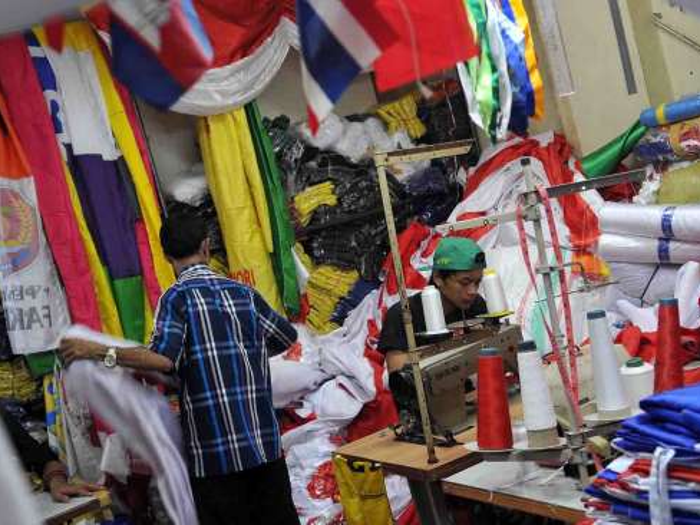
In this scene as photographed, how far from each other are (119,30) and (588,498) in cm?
125

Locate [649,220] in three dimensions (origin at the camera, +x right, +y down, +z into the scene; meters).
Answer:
(1.29, -0.18, 3.61)

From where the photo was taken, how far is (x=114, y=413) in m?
2.41

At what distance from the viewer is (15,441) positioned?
338 cm

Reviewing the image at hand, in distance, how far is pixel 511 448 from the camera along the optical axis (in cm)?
218

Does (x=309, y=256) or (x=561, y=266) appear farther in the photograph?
(x=309, y=256)

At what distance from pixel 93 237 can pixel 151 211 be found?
33 cm

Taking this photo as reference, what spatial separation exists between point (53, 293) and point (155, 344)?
1633 millimetres

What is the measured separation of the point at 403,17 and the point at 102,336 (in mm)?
1639

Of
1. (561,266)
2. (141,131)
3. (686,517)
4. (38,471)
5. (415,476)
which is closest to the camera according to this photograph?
(686,517)

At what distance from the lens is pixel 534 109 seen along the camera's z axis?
2231 mm

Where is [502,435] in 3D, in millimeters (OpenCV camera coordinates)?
(402, 456, 2193)

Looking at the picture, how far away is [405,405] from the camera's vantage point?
9.16 ft

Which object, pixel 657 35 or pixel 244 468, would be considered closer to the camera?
pixel 244 468

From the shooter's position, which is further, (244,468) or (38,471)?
(38,471)

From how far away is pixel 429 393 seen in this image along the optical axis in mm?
2566

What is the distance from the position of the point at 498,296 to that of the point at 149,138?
251cm

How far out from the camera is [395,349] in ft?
10.1

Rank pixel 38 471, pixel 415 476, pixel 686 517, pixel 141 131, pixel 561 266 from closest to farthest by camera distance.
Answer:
pixel 686 517 → pixel 561 266 → pixel 415 476 → pixel 38 471 → pixel 141 131

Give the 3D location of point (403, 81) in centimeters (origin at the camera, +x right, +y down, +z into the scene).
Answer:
(8, -27, 123)

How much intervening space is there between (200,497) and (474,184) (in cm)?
290

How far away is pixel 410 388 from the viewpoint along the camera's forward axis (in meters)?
2.68

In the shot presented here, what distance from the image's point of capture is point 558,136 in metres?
4.85
